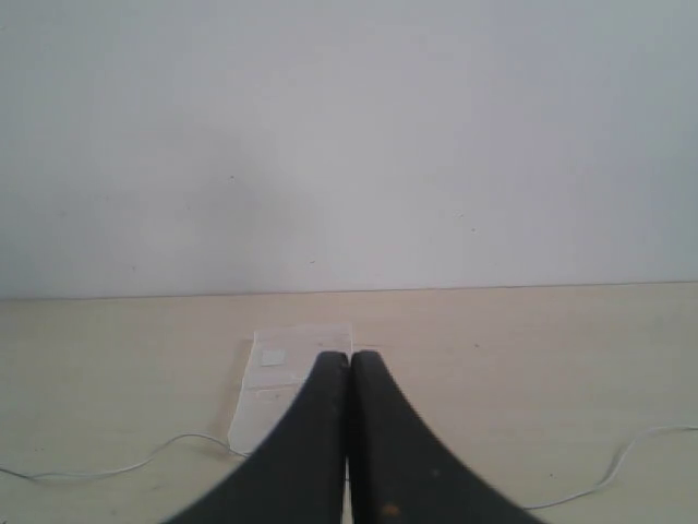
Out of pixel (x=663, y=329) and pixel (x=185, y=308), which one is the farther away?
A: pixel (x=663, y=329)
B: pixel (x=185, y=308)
B
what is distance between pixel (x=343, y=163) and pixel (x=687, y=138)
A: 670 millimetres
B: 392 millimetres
B
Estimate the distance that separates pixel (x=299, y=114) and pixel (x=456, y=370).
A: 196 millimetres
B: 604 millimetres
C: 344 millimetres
C
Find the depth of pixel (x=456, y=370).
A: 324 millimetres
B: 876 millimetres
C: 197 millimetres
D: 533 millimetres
D
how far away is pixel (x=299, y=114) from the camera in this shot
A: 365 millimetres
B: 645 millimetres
B
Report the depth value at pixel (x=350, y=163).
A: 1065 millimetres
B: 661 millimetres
B
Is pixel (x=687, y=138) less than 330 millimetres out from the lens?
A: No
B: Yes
A
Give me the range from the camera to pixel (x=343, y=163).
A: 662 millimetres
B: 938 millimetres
A
